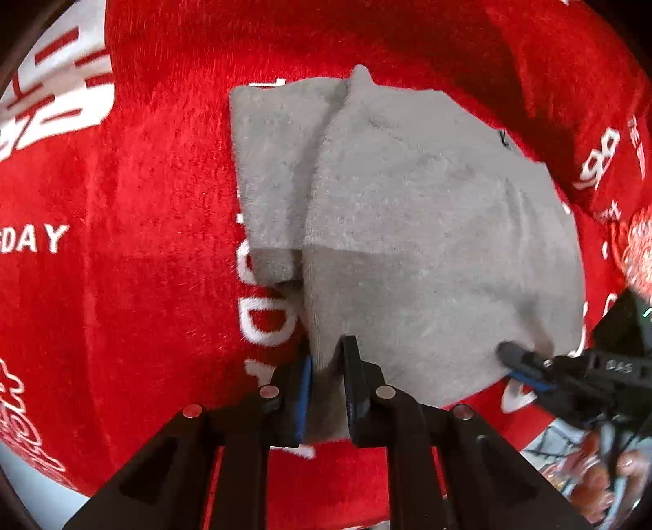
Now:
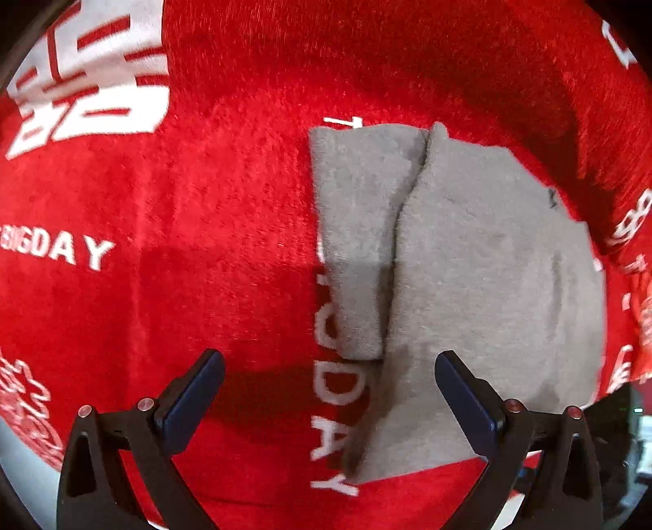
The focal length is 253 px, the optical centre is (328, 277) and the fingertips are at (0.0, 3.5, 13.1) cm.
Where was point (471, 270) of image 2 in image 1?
[404, 192]
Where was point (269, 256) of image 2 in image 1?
[193, 205]
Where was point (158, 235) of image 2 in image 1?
[103, 209]
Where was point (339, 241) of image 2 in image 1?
[251, 175]
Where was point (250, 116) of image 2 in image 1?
[183, 94]
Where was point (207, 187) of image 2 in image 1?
[144, 159]
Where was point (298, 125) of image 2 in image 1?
[223, 93]
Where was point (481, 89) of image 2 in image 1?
[405, 34]
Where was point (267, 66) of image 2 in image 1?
[197, 49]
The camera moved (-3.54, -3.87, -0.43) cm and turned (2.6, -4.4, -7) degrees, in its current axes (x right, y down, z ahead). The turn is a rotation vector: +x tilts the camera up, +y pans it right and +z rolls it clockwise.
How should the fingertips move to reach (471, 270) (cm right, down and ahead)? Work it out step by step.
Match in image 1: (404, 192)
Lens distortion: too large to triangulate
Estimated depth ~ 17.2 cm
Right of the camera ~ 11.0 cm
Down from the camera ~ -0.5 cm
From the fingertips = (right, down, depth) - fingertips = (11.0, -0.5, 17.2) - (0.0, 3.5, 13.1) = (11.0, -4.0, 4.1) cm
Would the fingertips close on that exact spot? no
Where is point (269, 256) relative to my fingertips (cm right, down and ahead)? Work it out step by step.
Match in image 1: (193, 205)
Lens distortion: too large to triangulate
Estimated depth ~ 16.2 cm
Right of the camera = (x - centre x) * depth / focal length = (269 - 328) * 16.2 / 253 = -3.8 cm
Down from the camera = (y - centre y) * depth / focal length = (256 - 277) * 16.2 / 253 = -1.3 cm
From the fingertips = (right, down, depth) - fingertips = (-3.8, -1.3, 16.2) - (0.0, 3.5, 13.1) = (-3.8, -4.8, 3.1) cm
Would the fingertips close on that exact spot? no
